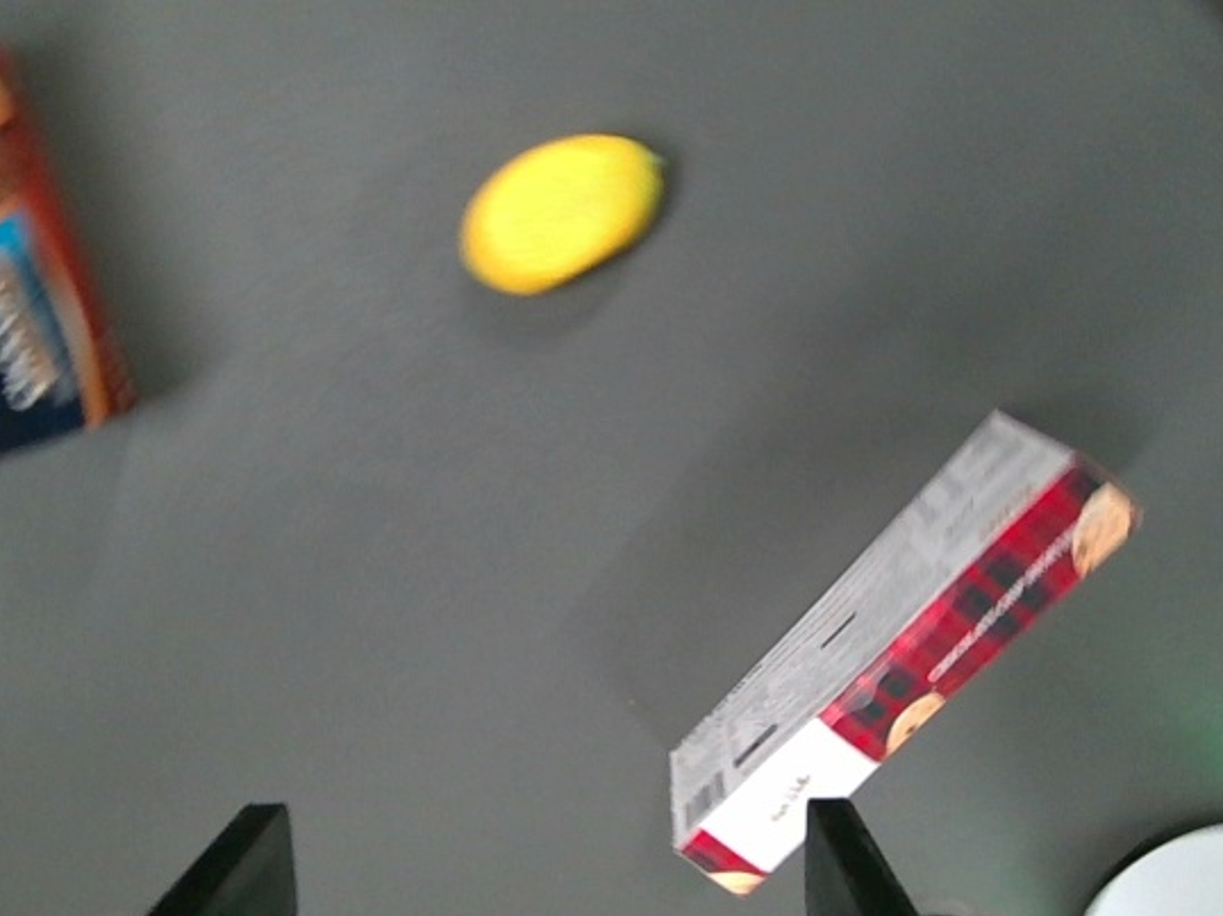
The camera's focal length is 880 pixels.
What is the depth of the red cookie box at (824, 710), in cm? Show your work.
Actual size ≈ 22.9 cm
Edge pixels: (680, 855), (1079, 457)
Size in pixels = √((1079 - 680)² + (855 - 457)²) = 564 px
Depth = focal length × actual size / size in pixels = 880 × 22.9 / 564 = 35.7 cm
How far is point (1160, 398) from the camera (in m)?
0.414
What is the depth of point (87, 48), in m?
0.370
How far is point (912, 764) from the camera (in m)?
0.476
